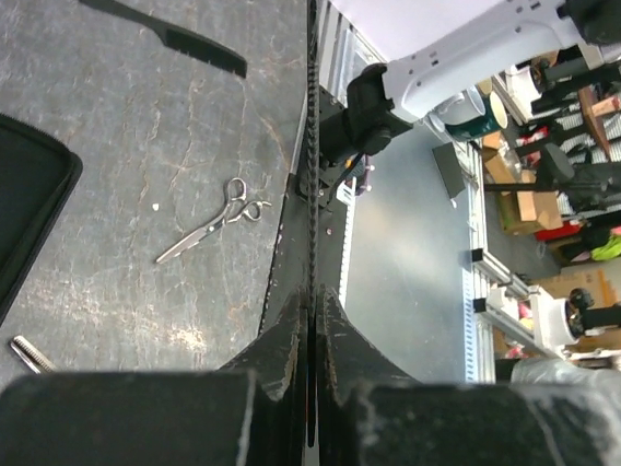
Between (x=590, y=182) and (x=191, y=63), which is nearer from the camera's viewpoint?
(x=191, y=63)

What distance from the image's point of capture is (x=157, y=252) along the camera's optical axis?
41.1 cm

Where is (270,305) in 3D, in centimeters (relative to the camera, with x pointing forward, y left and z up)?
(49.1, 4.6, -8.3)

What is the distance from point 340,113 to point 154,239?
301mm

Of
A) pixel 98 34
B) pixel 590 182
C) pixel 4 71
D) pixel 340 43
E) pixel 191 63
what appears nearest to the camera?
pixel 4 71

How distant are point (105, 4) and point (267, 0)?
0.269 m

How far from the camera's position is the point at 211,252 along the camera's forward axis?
1.489 ft

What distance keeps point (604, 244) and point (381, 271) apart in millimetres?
3963

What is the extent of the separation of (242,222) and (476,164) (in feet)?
2.541

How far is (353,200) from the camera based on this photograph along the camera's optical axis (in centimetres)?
65.4

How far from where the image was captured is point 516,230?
3390mm

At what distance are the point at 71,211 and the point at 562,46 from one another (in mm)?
469

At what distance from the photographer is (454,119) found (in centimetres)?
93.0

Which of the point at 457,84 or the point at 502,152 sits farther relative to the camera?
the point at 502,152

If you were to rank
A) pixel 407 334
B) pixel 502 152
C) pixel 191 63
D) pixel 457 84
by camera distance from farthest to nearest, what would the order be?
pixel 502 152 → pixel 407 334 → pixel 191 63 → pixel 457 84

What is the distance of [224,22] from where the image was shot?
55.8 centimetres

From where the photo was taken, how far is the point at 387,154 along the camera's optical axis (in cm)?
76.4

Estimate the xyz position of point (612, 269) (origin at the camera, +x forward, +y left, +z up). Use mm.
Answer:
(3694, -2668, -324)

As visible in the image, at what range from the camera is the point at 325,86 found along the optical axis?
0.680 m

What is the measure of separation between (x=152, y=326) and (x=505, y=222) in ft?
11.175

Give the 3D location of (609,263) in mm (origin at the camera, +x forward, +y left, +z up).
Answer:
(3752, -2679, -270)

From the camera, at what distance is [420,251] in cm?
75.8

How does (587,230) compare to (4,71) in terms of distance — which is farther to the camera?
(587,230)
